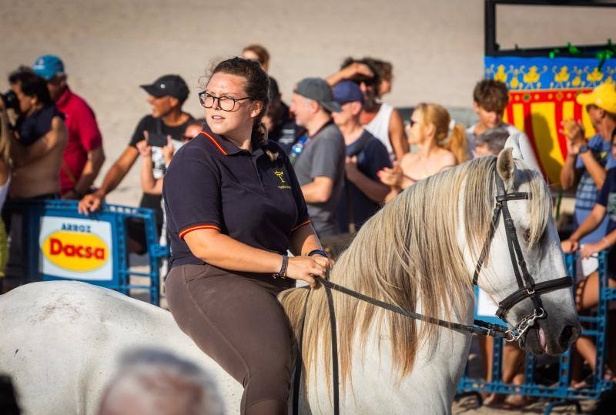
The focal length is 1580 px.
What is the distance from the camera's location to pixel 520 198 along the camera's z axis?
5996mm

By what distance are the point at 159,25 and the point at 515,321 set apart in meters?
51.8

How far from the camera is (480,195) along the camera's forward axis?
6.07m

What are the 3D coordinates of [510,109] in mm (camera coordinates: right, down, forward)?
(1884, -908, 14695)

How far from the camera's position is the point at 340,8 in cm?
6750

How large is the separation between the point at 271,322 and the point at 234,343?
0.18m

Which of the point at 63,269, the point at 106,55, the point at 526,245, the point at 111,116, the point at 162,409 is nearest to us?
the point at 162,409

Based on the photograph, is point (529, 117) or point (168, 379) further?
point (529, 117)

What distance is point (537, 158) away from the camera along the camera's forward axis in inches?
568

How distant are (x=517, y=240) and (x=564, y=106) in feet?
28.7

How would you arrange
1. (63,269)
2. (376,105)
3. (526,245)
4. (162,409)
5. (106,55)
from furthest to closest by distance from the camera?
1. (106,55)
2. (376,105)
3. (63,269)
4. (526,245)
5. (162,409)

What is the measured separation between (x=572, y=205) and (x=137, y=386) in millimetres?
12737

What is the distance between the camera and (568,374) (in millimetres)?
11508

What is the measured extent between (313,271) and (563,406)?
640cm

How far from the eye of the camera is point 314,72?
43.6m

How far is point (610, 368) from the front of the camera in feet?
39.0

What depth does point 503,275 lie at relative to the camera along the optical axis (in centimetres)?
606

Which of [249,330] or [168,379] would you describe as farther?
[249,330]

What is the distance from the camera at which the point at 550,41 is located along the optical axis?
52.5 meters

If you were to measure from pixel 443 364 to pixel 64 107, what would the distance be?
10278mm

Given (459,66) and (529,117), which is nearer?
(529,117)

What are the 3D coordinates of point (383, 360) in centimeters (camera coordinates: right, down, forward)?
(29, 60, 615)

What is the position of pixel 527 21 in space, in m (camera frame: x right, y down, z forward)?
(8.59, -7.28, 62.06)
